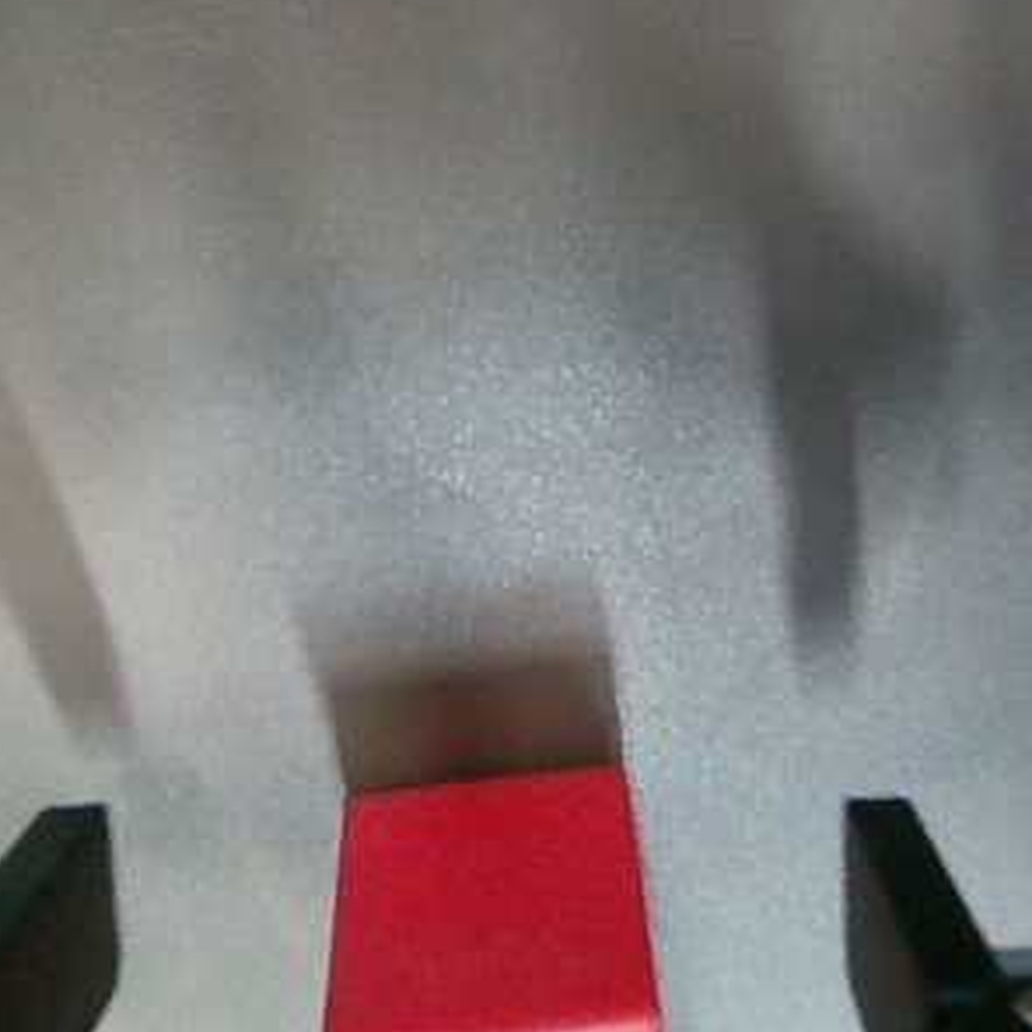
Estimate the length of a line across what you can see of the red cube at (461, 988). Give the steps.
Actual span ≈ 3.3 cm
Opposite edges: (328, 1004), (651, 967)
Span in the image = √((651 - 328)² + (1004 - 967)²) = 325 px
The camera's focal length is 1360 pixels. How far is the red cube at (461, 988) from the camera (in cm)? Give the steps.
Distance = focal length · actual span / span in the image = 1360 · 3.3 / 325 = 13.8 cm
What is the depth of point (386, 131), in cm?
13.0
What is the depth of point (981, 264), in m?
0.141
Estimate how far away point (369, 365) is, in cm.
14.1
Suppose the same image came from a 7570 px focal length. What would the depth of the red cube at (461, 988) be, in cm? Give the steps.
Distance = focal length · actual span / span in the image = 7570 · 3.3 / 325 = 76.9 cm
